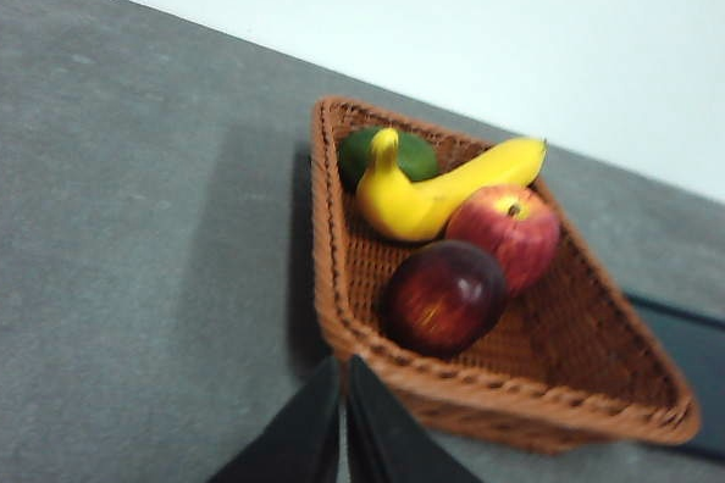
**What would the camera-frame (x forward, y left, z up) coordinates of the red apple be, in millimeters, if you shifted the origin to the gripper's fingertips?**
(218, -101, 34)

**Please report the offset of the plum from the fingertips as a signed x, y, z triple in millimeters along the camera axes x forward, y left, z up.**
(165, -50, 1)

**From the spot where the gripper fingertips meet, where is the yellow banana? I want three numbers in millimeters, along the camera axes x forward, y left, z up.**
(254, -59, 59)

